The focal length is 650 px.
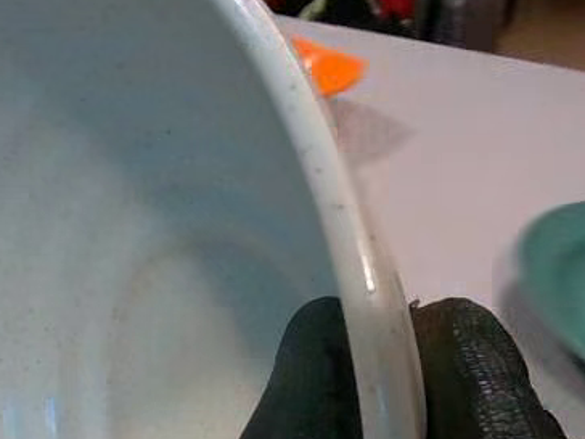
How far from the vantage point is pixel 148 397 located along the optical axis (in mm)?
139

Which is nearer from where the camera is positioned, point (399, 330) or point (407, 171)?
point (399, 330)

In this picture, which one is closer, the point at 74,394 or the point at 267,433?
the point at 267,433

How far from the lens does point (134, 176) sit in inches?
5.30

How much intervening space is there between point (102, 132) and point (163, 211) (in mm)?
20

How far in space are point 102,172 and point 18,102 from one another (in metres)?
0.021

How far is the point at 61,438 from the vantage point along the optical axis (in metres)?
0.147

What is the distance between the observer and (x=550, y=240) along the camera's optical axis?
380 millimetres

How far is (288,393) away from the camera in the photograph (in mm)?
65

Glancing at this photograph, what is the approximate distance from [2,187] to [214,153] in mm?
54

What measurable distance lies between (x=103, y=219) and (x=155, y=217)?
0.013 metres

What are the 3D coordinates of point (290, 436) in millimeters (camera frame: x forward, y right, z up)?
(60, 0, -20)

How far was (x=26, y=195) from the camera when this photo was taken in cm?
14.5

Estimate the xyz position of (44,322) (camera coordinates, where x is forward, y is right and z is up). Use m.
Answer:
(0.149, -0.055, -0.023)

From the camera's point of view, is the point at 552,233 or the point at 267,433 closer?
the point at 267,433

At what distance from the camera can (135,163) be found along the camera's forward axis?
0.438ft

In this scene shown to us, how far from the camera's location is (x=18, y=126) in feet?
0.456
